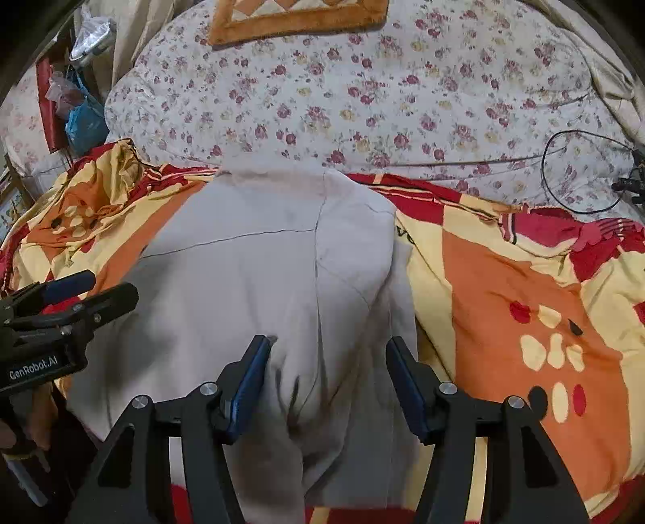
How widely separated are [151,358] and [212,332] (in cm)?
4.6

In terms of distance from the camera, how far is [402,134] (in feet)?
1.133

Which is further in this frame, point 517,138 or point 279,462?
point 517,138

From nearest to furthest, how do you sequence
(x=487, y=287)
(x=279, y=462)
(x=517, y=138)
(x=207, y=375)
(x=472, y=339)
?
(x=279, y=462)
(x=207, y=375)
(x=472, y=339)
(x=487, y=287)
(x=517, y=138)

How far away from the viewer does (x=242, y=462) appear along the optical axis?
3.07 inches

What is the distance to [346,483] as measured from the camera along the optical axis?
3.39 inches

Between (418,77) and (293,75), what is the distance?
0.233 meters

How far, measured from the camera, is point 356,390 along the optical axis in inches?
4.52

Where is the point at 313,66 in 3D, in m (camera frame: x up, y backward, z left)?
(0.393, -0.343, 0.027)

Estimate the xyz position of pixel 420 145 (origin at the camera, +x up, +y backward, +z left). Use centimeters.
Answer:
(21.2, -34.4, -15.1)

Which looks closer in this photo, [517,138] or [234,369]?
[234,369]

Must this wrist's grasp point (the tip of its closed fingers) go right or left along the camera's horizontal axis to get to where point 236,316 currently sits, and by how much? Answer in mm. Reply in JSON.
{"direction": "left", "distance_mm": 52}

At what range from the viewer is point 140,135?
1.491 ft

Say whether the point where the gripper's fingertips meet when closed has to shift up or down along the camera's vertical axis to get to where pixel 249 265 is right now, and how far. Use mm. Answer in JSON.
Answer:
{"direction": "up", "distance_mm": 44}

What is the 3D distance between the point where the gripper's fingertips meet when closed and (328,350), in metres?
0.018

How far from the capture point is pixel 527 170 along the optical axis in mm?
302

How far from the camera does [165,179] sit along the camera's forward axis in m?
0.443

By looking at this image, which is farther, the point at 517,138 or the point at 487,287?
the point at 517,138

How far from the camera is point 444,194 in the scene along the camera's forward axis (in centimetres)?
35.0

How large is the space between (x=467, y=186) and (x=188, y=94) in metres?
0.636

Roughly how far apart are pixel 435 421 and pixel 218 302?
128mm

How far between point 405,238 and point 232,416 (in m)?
0.249

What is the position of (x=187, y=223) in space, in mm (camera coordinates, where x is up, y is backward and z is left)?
(45, -189, 122)

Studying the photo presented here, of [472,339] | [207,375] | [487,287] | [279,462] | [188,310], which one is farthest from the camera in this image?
[487,287]

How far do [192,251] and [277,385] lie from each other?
0.406 feet

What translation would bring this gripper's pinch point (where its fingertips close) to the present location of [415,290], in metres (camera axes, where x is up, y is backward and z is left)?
(0.024, -0.080, -0.076)

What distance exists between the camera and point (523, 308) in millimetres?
186
